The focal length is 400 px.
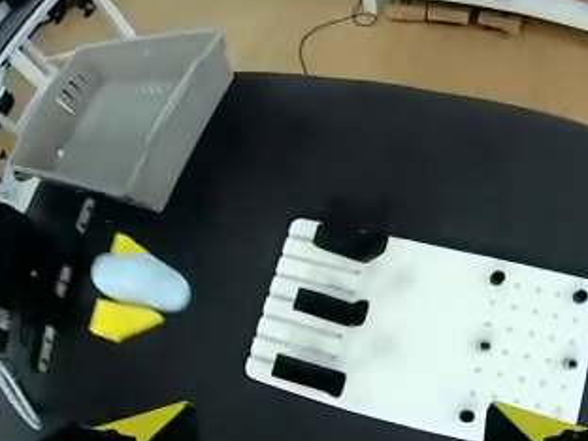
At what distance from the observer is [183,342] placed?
38.5 centimetres

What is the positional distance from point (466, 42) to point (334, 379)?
1.54m

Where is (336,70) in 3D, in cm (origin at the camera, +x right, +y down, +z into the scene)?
(15.3, -60.6, 152.3)

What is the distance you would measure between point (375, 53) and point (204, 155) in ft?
4.14

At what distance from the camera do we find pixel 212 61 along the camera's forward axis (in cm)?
46.5

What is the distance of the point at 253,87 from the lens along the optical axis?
1.662 feet

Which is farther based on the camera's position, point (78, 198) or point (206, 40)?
point (78, 198)

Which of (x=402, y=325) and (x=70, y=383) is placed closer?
(x=402, y=325)

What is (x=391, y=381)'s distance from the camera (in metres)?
0.30

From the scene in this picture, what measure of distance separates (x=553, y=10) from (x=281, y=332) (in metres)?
1.59

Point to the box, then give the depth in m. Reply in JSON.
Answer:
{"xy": [121, 114], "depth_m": 0.585}

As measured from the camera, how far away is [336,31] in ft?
5.36

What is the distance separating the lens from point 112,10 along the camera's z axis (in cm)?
160.0

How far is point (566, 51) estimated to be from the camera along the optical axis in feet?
4.08

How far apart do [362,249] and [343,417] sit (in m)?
0.14

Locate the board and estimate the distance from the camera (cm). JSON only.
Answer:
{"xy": [436, 323], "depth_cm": 31.1}

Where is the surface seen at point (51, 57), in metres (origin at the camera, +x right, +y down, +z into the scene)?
(-2.055, -1.404, 2.686)

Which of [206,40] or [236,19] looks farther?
[236,19]

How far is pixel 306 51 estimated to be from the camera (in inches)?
64.14

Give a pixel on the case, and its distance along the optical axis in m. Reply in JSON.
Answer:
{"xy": [142, 285], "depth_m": 0.206}
